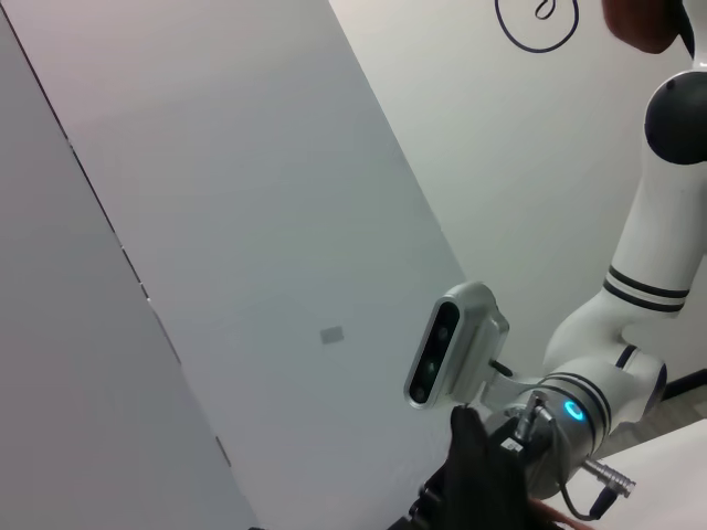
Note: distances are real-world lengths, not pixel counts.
the spot at pixel (25, 167)–the spot at pixel (156, 357) distance ... 29.4 centimetres
sensor-to-spot at pixel (280, 294) distance ... 98.7 centimetres
excess range of the spot at pixel (610, 128) relative to the spot at pixel (73, 233) ... 85.8 centimetres
the spot at pixel (73, 233)–the spot at pixel (283, 488) distance ... 45.9 centimetres
